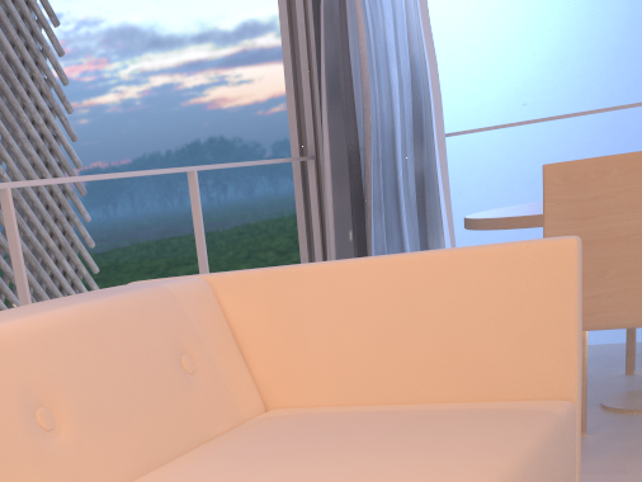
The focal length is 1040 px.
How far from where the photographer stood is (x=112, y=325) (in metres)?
0.99

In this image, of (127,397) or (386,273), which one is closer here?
(127,397)

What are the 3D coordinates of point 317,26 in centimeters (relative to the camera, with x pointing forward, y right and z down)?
(266, -2, -44)

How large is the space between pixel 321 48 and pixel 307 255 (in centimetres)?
44

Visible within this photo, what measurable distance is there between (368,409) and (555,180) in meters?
0.54

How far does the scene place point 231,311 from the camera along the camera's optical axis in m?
1.18

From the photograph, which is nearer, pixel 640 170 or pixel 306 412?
pixel 306 412

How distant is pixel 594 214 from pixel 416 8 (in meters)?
1.17

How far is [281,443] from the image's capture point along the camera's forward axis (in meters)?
0.94

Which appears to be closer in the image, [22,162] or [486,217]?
[486,217]

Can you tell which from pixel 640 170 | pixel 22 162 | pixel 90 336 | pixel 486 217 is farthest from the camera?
pixel 22 162

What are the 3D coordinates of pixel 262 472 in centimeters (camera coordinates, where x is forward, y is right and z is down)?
(84, -4, 18)

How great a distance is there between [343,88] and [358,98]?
0.11m

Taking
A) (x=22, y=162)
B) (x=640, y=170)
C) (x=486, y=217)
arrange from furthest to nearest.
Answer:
1. (x=22, y=162)
2. (x=486, y=217)
3. (x=640, y=170)

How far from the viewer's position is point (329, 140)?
2.52 meters

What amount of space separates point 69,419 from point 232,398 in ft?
0.88

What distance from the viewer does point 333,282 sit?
3.72 ft

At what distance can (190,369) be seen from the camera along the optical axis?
1.07 m

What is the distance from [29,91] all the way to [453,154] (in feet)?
15.7

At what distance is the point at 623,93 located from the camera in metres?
8.50

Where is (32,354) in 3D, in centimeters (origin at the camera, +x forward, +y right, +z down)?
(87, -24, 9)

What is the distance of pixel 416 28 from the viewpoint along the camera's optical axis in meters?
2.56

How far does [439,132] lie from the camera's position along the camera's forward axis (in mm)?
2569
